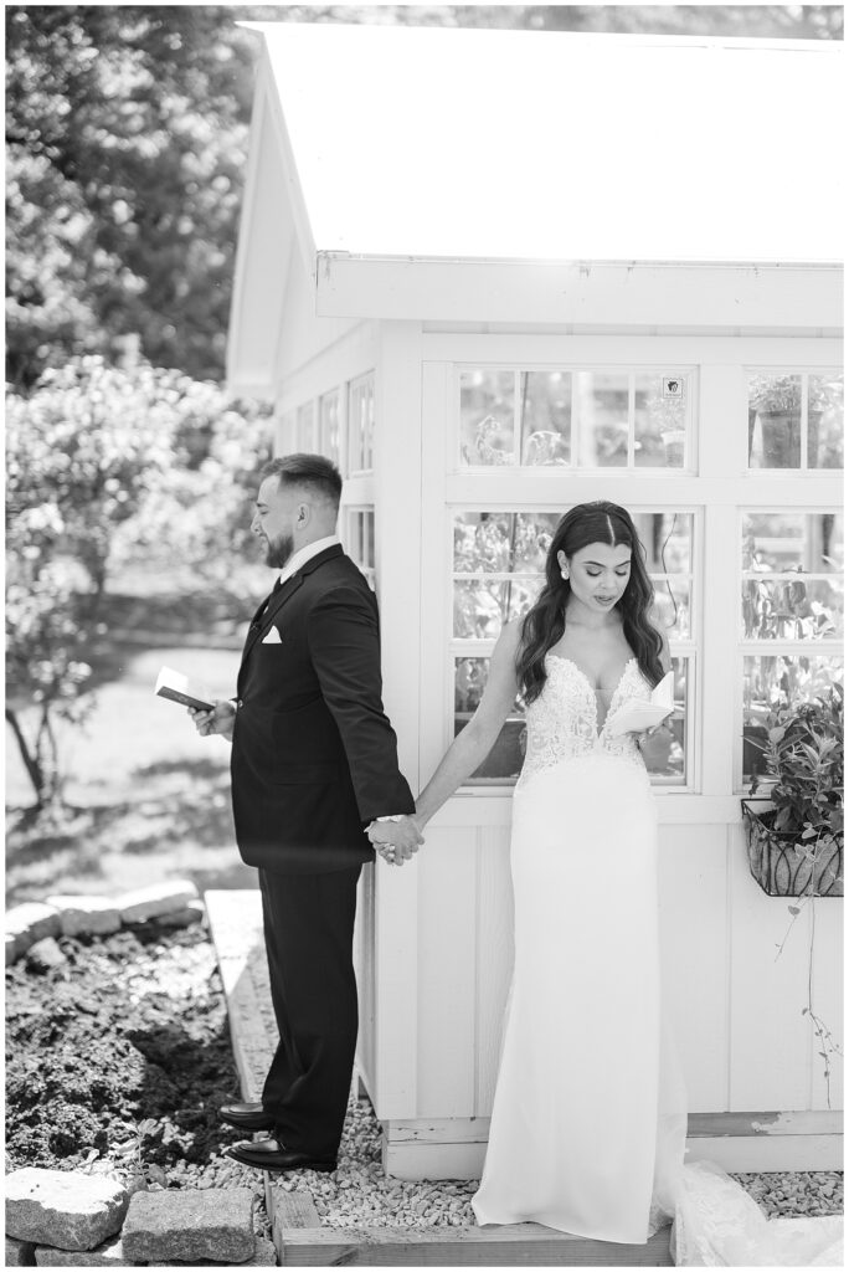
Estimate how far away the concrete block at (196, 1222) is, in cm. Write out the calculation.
Opposite edges: (122, 1226), (253, 1226)
Actual size ≈ 35.1 cm
Size in pixels = 253 − 122 = 131 px
Focal length ≈ 1420 px
Distance = focal length × actual size / size in pixels = 1420 × 35.1 / 131 = 380.5 cm
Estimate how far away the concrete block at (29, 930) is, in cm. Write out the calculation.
Opposite edges: (16, 906), (15, 962)
Actual size ≈ 27.0 cm
Size in pixels = √((16 − 15)² + (962 − 906)²) = 56 px
Distance = focal length × actual size / size in pixels = 1420 × 27.0 / 56 = 684.6 cm
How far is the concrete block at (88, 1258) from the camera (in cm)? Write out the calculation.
Opposite edges: (37, 1266), (142, 1264)
Actual size ≈ 28.7 cm
Size in pixels = √((142 − 37)² + (1266 − 1264)²) = 105 px
Distance = focal length × actual size / size in pixels = 1420 × 28.7 / 105 = 388.1 cm
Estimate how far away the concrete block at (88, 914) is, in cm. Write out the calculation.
Opposite edges: (46, 901), (121, 927)
Actual size ≈ 39.3 cm
Size in pixels = √((121 − 46)² + (927 − 901)²) = 79 px
Distance = focal length × actual size / size in pixels = 1420 × 39.3 / 79 = 706.4 cm
